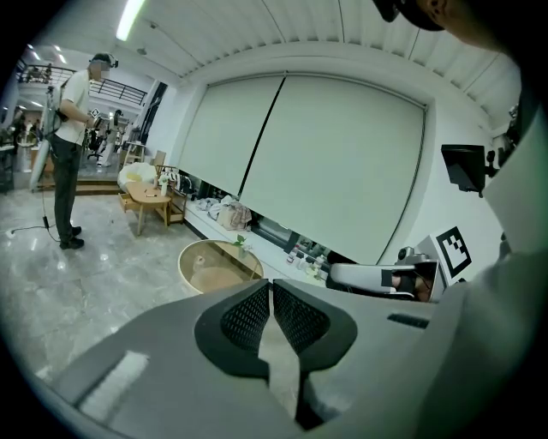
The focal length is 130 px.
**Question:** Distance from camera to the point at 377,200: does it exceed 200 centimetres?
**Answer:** Nope.

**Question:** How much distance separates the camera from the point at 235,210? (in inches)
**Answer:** 58.3 inches.

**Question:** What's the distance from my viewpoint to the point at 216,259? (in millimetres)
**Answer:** 1110 millimetres.

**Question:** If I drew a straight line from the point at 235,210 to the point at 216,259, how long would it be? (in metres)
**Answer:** 0.603 metres.

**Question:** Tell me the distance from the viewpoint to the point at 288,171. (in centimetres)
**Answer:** 135.7 centimetres.

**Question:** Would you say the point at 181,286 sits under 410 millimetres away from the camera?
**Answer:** Nope.

